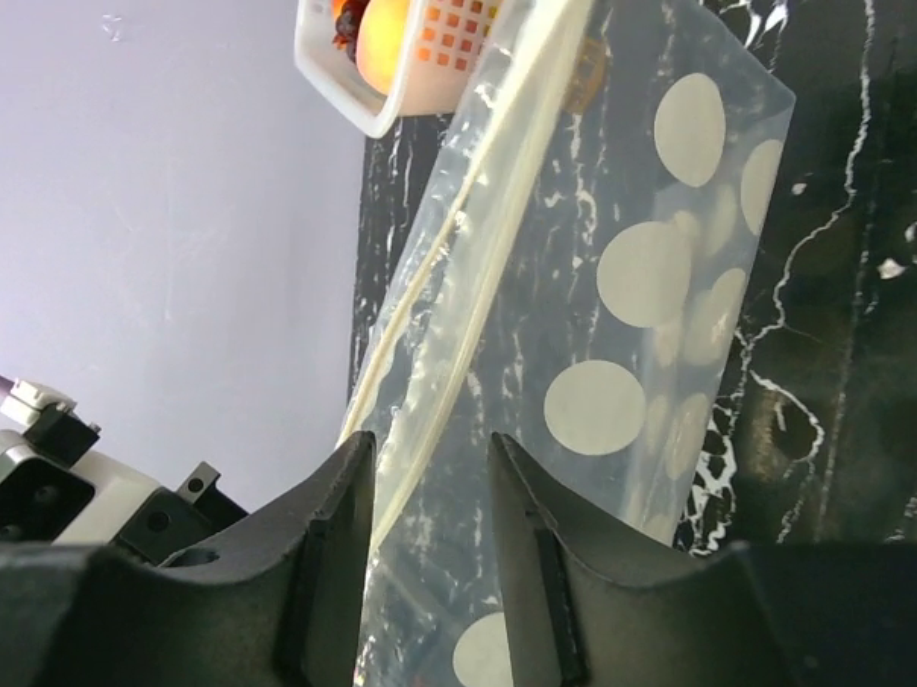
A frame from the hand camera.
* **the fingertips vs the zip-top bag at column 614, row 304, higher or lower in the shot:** lower
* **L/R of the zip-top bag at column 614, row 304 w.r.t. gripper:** right
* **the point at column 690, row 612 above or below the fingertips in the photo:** below
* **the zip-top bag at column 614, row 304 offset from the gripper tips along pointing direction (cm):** 5.0
